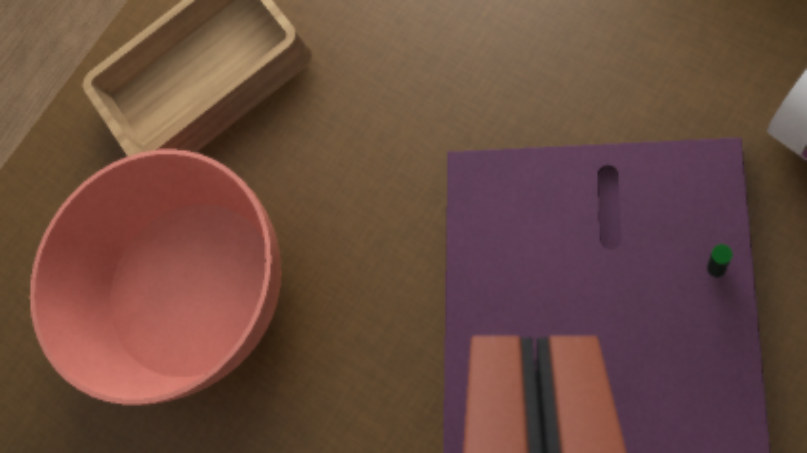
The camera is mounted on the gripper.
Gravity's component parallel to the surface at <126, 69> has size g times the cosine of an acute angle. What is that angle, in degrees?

2

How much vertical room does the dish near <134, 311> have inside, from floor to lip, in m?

0.037

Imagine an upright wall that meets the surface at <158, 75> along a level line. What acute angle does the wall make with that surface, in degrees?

89

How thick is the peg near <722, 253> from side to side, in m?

0.007

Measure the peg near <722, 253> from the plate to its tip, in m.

0.026

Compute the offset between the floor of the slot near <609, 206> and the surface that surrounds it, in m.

0.005

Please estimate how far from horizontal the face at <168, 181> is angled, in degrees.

71

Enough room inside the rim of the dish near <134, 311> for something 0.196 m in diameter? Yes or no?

No.

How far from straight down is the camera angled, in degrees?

20

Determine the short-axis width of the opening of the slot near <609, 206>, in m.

0.008

